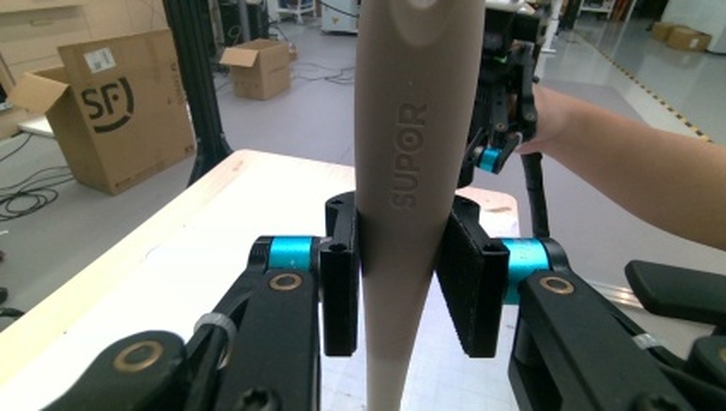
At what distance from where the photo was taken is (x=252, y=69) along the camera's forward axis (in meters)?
2.72

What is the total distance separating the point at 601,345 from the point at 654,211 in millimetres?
391

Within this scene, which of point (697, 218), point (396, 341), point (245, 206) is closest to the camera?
point (396, 341)

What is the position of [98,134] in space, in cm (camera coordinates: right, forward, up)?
(-113.1, 158.0, 29.8)

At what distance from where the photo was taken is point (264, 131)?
238.9cm

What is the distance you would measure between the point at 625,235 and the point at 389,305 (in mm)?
1975

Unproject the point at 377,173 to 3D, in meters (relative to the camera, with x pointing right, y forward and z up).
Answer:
(0.004, 0.083, 0.007)

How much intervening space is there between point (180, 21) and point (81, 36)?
5.779ft

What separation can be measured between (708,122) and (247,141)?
3209 millimetres

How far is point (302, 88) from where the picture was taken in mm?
3160

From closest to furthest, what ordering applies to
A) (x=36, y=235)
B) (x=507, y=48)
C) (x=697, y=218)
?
(x=507, y=48) < (x=697, y=218) < (x=36, y=235)

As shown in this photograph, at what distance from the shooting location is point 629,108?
2859 millimetres

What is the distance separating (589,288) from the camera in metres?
0.07

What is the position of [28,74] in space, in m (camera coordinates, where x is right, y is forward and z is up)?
(-1.335, 1.474, 0.518)

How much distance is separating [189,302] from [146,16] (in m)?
3.17

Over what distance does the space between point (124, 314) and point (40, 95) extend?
4.962 feet

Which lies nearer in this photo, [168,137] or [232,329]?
[232,329]

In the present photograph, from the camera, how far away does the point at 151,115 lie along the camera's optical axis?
5.864ft

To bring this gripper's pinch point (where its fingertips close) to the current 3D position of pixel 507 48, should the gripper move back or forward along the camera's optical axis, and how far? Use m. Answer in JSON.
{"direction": "forward", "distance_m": 0.159}

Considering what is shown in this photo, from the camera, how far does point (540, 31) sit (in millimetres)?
260

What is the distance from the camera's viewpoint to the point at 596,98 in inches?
120.02

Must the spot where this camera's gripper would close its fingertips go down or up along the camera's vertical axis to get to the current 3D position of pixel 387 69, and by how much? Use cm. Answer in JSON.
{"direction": "up", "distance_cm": 3.3}

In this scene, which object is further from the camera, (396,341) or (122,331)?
(122,331)

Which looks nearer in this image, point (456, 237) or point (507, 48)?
point (456, 237)

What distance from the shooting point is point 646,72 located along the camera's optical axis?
3.73 meters

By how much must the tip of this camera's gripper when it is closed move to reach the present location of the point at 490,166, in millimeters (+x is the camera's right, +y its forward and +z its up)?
(83, 156, 33)

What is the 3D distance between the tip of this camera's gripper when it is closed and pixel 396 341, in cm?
3.8
